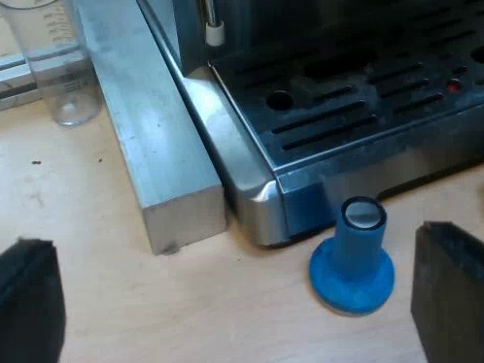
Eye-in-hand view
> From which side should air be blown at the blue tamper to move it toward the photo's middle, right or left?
right
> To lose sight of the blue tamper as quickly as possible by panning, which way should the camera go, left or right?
left
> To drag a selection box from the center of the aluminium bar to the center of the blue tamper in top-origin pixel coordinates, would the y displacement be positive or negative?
positive
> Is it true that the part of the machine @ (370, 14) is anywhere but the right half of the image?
no
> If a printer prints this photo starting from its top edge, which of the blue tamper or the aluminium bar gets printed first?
the aluminium bar
